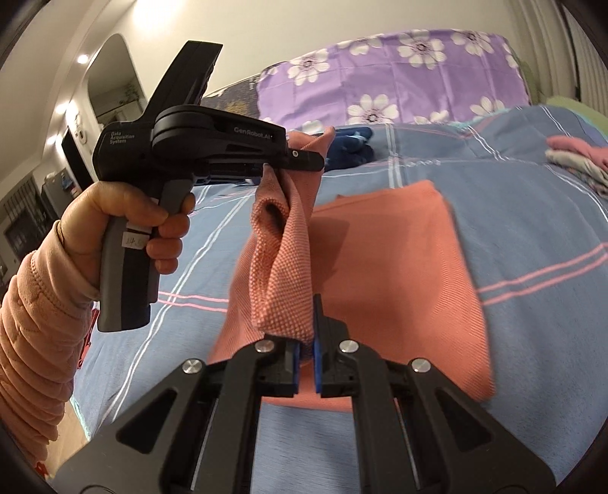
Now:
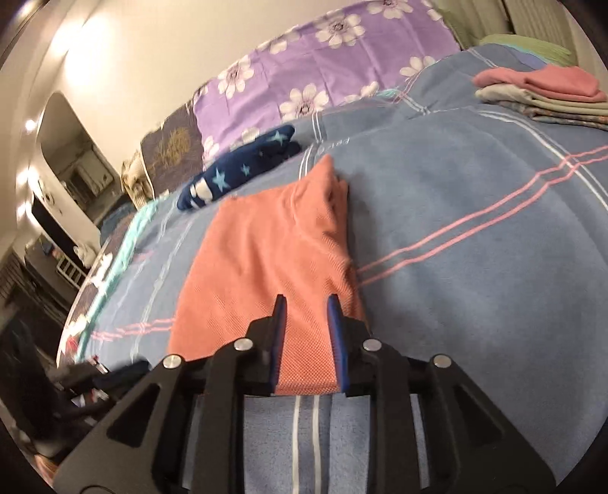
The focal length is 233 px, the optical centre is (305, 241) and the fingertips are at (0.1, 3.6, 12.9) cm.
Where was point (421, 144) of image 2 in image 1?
[515, 189]
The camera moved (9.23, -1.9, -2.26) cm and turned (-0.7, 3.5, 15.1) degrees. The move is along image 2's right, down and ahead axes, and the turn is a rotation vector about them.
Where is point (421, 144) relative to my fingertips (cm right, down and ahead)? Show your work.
Same point in image 1: (515, 189)
Lens distortion: too large to triangulate
Estimated depth ≈ 24.4 cm
Right of the camera ≈ 14.5 cm
Down from the camera ≈ -11.9 cm
Offset = (right, down, depth) − fingertips = (14.5, -11.9, 24.4) − (0.1, 3.6, 12.9) = (14.4, -15.5, 11.5) cm
Is that point where the fingertips would close? no
